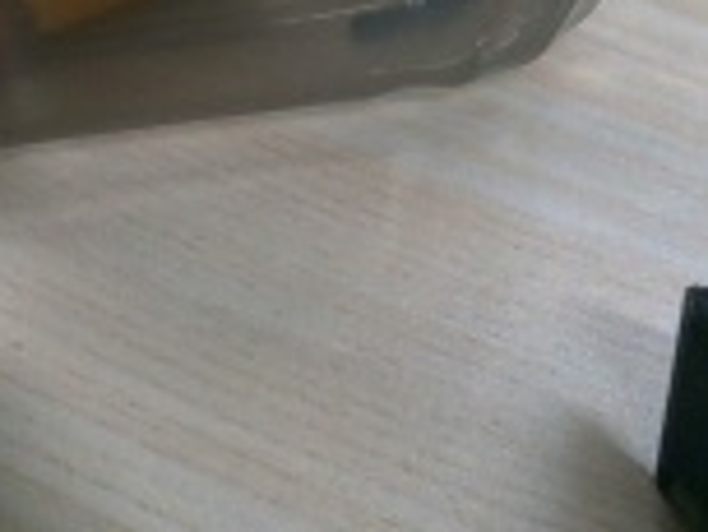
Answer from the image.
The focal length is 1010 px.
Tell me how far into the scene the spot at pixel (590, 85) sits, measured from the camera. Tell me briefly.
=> Maybe 135 mm.
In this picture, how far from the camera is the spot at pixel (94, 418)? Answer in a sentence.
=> It's 103 mm away.
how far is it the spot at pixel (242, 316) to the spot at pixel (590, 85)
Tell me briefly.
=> Best guess: 56 mm.
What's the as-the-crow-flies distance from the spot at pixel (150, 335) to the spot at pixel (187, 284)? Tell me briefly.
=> Roughly 8 mm.
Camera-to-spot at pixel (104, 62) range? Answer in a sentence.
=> It's about 113 mm away.
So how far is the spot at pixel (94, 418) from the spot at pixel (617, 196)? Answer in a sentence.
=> That's roughly 67 mm.
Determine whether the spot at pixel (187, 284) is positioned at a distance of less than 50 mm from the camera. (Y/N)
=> N
